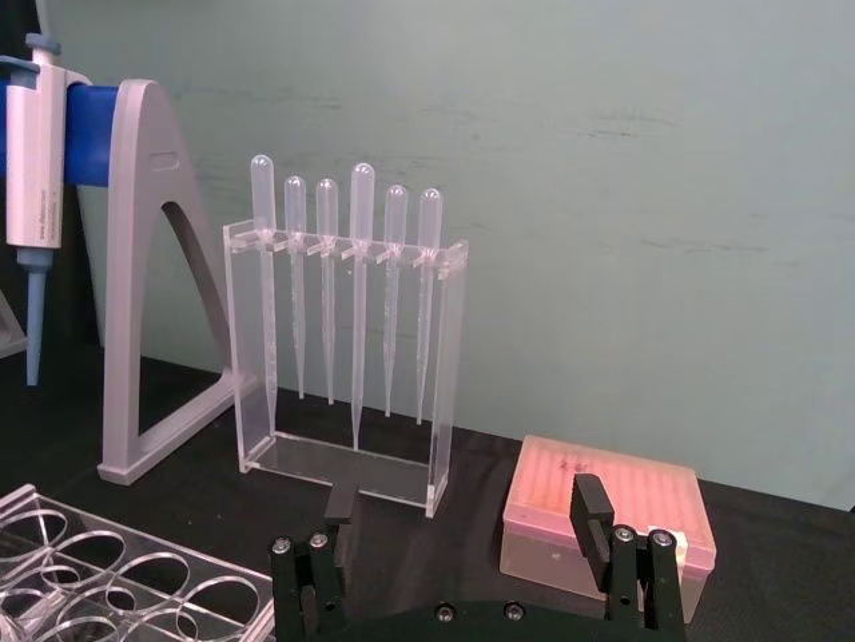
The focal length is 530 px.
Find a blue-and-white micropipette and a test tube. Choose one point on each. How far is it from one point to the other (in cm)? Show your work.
Blue-and-white micropipette: pixel (40, 83), depth ≈ 34.3 cm
Test tube: pixel (262, 166), depth ≈ 34.2 cm
Difference across the image ≈ 15.7 cm
Depth difference = 34.3 - 34.2 = 0.1 cm
Total distance = sqrt(difference across the image^2 + depth difference^2) = sqrt(15.7^2 + 0.1^2) = 15.7 cm
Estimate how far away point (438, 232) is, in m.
0.32
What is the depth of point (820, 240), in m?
0.58
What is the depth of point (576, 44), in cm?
60.1
